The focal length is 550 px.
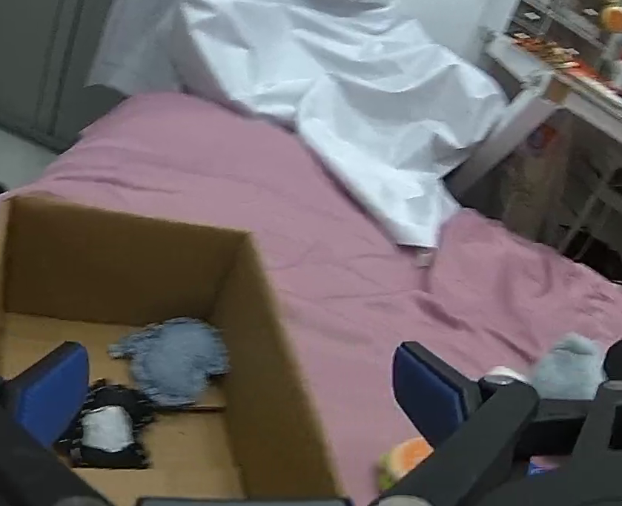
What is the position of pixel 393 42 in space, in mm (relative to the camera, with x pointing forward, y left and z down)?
(873, -144, -348)

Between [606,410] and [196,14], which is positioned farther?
[196,14]

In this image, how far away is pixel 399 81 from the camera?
82.3 cm

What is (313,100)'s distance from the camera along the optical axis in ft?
2.449

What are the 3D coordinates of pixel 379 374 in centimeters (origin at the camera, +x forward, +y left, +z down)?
(41.9, -5.4, 9.3)

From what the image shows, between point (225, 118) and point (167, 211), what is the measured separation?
0.232 meters

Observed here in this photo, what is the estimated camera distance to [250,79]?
2.377 ft

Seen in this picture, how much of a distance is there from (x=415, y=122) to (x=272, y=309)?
1.994 feet

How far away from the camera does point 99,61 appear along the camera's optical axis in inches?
31.29

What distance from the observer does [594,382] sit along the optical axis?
384 mm

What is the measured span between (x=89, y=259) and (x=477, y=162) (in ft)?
2.349

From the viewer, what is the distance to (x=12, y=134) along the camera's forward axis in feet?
4.228

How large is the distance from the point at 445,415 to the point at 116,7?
0.823 meters

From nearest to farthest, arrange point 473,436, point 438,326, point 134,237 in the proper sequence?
point 473,436 → point 134,237 → point 438,326

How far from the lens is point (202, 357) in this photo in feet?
1.103

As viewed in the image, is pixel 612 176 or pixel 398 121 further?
pixel 612 176

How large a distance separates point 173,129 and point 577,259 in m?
0.886

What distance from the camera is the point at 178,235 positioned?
32.5 cm

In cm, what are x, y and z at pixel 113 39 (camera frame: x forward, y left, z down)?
(78.6, 30.6, -33.6)

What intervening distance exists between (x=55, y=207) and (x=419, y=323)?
0.332m

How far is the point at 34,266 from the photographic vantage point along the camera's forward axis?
30.5 centimetres

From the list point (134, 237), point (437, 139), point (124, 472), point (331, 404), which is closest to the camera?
point (124, 472)

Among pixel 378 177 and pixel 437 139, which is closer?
pixel 378 177
